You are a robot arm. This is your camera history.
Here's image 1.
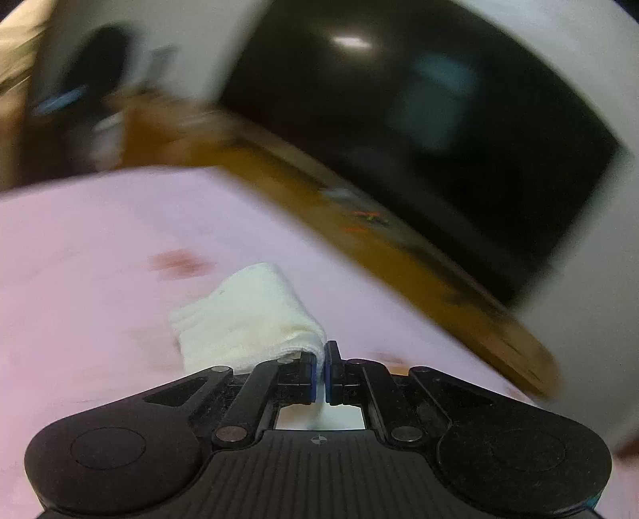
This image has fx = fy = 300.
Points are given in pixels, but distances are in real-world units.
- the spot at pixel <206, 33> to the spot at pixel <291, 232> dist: 122.5 cm
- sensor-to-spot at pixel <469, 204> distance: 70.2 cm
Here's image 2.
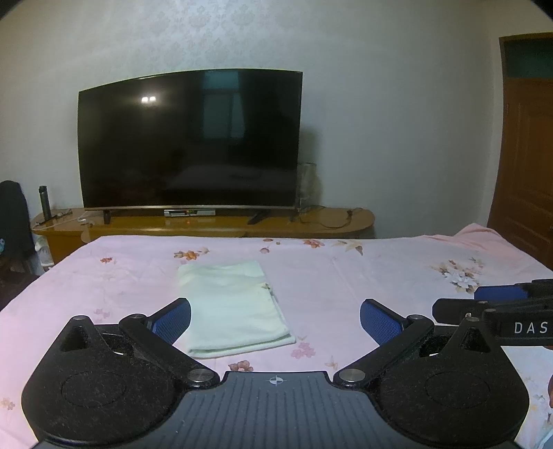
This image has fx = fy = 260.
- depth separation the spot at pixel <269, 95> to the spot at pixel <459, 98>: 23.7 cm
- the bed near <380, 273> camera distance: 66.9 cm
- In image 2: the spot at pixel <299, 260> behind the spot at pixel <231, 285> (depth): 14.4 cm
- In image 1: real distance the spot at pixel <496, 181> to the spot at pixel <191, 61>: 128.3 cm
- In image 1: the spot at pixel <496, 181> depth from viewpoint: 65.2 cm
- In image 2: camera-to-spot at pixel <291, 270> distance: 66.4 cm
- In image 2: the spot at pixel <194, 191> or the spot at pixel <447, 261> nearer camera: The spot at pixel <447, 261>
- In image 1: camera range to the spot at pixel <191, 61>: 98.3 cm
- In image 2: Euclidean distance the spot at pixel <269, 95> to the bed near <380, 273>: 90.6 cm
